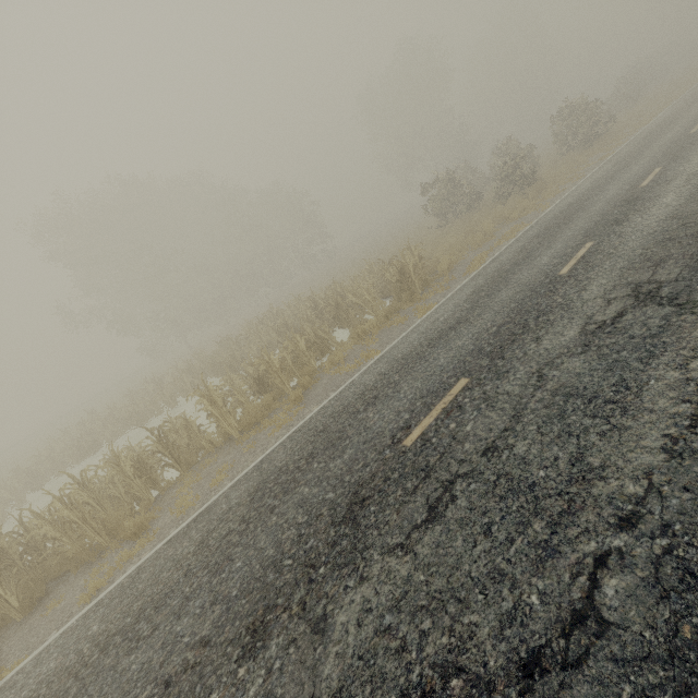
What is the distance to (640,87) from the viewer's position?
32.5m

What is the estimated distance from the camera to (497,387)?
18.5 feet

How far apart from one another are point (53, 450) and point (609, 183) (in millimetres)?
30009

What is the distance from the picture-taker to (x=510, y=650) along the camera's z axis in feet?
9.05

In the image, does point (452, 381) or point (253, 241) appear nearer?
point (452, 381)

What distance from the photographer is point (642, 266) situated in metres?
6.71

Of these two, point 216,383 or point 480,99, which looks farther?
point 480,99

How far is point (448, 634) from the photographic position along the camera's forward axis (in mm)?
3047

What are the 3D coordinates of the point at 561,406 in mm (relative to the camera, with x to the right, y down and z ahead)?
(2837, 766, 4668)

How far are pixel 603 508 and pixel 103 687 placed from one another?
623 cm

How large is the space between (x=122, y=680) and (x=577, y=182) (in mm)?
22403

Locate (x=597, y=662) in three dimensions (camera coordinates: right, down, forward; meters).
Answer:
(1.77, 2.23, 2.48)

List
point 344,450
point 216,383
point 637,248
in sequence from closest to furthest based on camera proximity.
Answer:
point 344,450, point 637,248, point 216,383

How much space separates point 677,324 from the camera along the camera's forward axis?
16.3ft

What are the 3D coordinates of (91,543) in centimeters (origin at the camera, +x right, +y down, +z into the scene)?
(-590, 445, 798)

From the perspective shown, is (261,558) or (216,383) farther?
(216,383)

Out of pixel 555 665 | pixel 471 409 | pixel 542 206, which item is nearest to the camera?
pixel 555 665

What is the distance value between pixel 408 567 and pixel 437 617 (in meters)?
0.58

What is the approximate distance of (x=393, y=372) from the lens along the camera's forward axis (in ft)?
26.9

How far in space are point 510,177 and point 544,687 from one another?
23.7 m
